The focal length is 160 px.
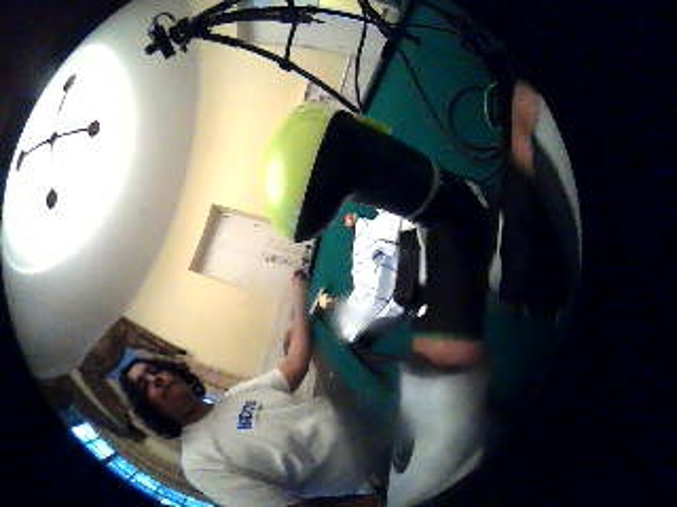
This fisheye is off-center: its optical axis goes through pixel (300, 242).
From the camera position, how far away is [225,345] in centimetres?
221.3

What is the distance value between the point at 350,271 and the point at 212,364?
2787mm

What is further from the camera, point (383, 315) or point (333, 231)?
point (333, 231)

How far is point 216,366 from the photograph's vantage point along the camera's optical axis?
1.971 metres

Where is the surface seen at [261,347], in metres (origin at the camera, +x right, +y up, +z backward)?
(-0.639, -1.731, -2.351)

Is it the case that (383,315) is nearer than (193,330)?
Yes

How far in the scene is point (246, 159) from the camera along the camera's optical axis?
320.5 centimetres

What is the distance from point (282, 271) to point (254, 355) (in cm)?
161.2

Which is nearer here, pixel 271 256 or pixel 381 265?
pixel 381 265

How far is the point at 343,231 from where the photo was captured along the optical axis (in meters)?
0.741

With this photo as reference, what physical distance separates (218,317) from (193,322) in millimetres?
467

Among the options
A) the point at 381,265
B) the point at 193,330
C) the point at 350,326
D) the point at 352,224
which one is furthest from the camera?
the point at 193,330

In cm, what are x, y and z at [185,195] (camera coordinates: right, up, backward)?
(-263.7, 108.5, -317.8)

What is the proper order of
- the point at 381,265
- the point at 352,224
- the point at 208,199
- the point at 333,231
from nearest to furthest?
the point at 381,265
the point at 352,224
the point at 333,231
the point at 208,199

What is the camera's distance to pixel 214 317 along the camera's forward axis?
8.014 feet

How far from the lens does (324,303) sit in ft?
1.816

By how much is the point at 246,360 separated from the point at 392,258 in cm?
285.9

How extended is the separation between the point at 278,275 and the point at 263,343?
1270 mm

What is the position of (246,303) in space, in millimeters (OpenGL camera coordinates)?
(-954, -1083, -2724)

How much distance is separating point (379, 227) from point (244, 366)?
9.514 feet

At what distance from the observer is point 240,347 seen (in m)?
2.261

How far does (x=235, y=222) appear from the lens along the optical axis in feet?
11.090

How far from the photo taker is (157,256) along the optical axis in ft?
9.228
